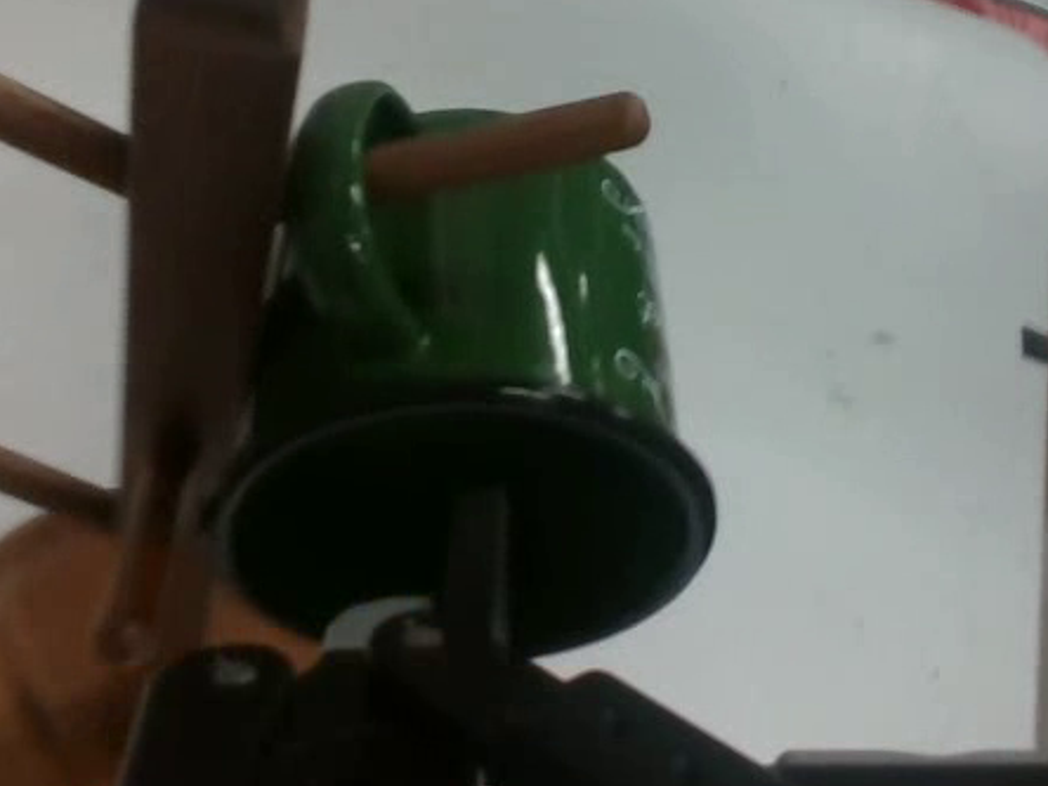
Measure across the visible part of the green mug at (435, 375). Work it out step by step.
Actual span ≈ 7.2 cm
Edges: (263, 342), (670, 421)
Span in pixels = sqrt((670 - 263)^2 + (421 - 342)^2) = 415 px
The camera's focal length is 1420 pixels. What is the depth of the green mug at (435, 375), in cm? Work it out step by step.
Distance = focal length * actual span / span in pixels = 1420 * 7.2 / 415 = 24.6 cm
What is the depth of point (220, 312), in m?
0.240
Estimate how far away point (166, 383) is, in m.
0.257
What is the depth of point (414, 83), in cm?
62.6
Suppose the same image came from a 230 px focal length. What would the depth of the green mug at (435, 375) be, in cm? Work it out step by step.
Distance = focal length * actual span / span in pixels = 230 * 7.2 / 415 = 4.0 cm
